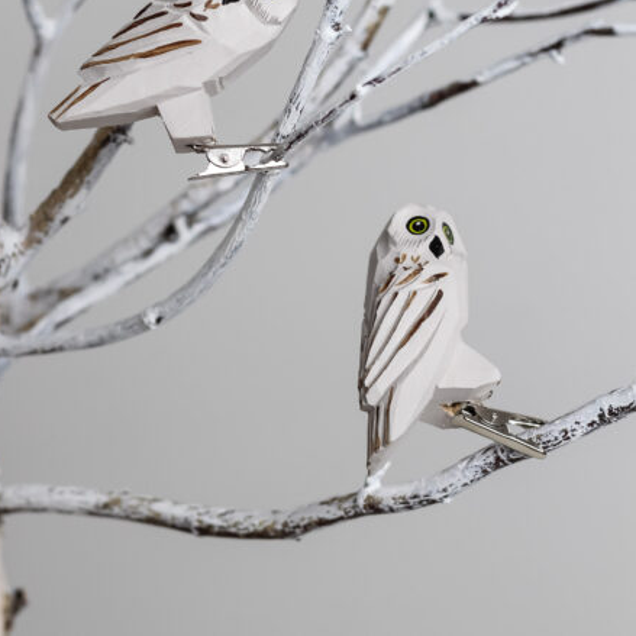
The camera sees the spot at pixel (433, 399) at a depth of 75.4 cm.
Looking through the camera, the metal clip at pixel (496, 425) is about 74.6 cm away.
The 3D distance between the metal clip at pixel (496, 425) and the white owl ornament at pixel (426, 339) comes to 4.2 cm.
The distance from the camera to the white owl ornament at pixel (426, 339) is 74.1 cm.
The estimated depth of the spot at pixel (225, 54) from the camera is 73.8 cm.
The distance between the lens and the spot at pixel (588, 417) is 73.7 cm.
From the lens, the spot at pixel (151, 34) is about 74.7 cm away.
